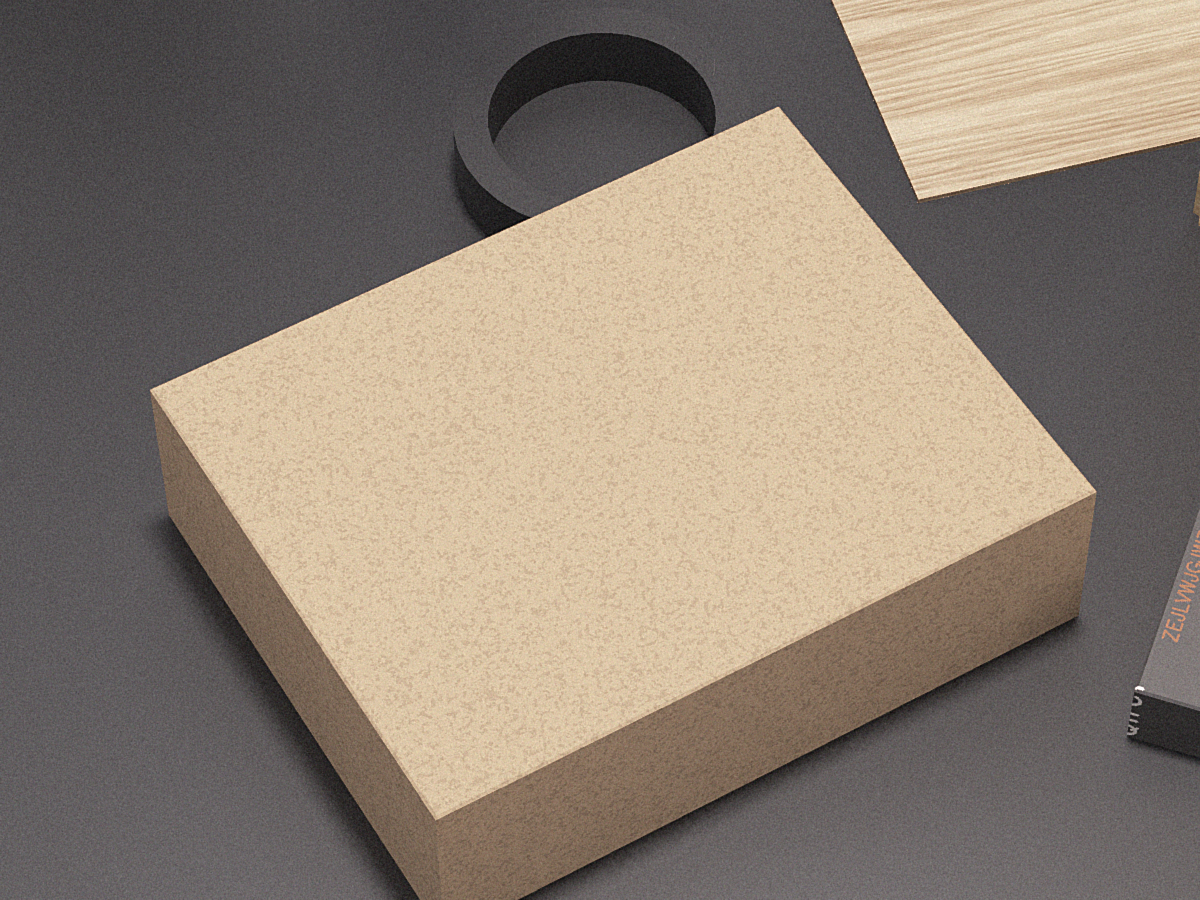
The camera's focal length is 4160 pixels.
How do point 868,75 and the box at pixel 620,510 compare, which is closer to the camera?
Of point 868,75 and the box at pixel 620,510, the camera is closer to the box at pixel 620,510.
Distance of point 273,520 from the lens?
Point 273,520 has a depth from the camera of 1.23 metres.
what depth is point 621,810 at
Seen from the camera, point 621,810 lies at a depth of 1.22 metres.
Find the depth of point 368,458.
The depth of point 368,458 is 1.25 metres.
